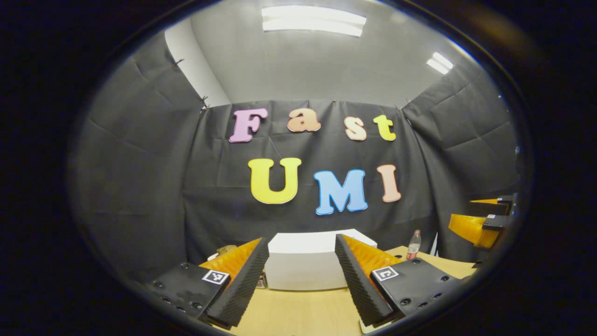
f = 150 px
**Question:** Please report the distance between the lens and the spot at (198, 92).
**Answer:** Approximately 1.54 metres.

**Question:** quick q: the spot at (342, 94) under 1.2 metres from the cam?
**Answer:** Nope.

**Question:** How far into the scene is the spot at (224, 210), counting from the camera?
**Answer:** Approximately 0.85 metres.

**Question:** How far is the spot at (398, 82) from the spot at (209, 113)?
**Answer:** Approximately 2.94 metres.

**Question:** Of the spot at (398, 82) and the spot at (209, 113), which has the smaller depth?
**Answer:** The spot at (209, 113).

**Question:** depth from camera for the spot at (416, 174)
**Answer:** Approximately 0.97 metres.

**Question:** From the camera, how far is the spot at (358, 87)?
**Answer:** Approximately 2.13 metres.

